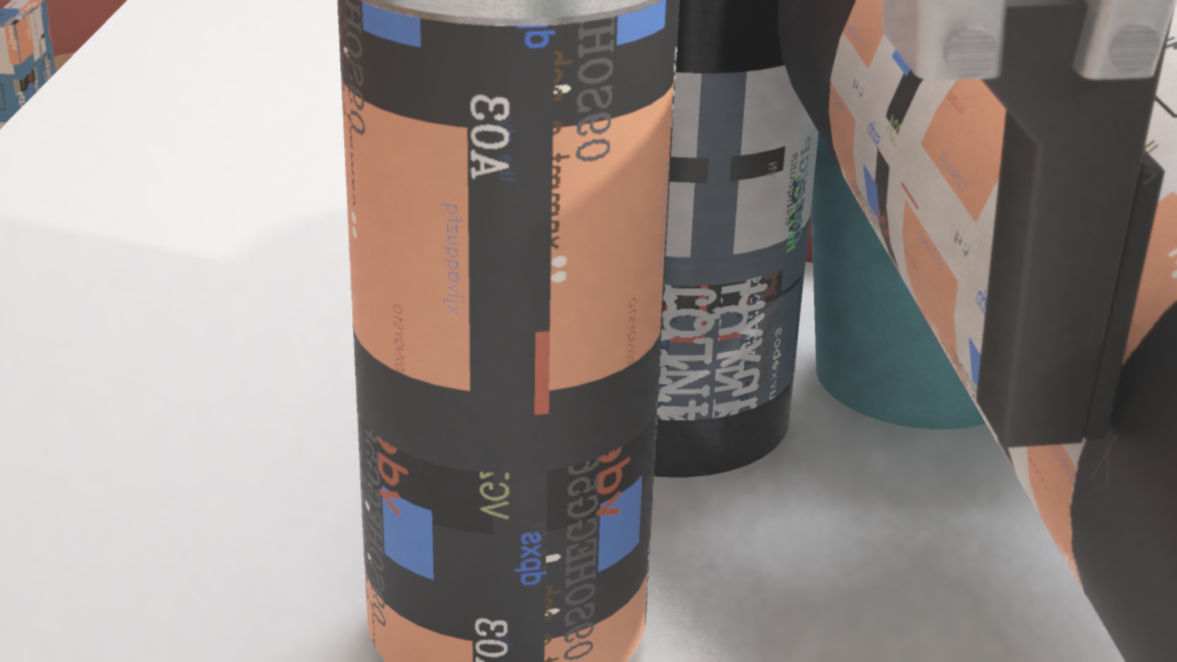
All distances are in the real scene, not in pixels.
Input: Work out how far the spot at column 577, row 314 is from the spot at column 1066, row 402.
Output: 10.0cm
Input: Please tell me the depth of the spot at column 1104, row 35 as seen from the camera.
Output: 14.5cm
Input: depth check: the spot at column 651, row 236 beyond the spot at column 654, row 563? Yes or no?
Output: no
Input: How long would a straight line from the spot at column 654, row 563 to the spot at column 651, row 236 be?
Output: 9.7cm
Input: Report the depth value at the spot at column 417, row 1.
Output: 23.2cm
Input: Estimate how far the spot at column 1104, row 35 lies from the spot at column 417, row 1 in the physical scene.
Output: 11.4cm
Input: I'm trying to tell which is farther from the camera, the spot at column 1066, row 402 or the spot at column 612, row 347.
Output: the spot at column 612, row 347
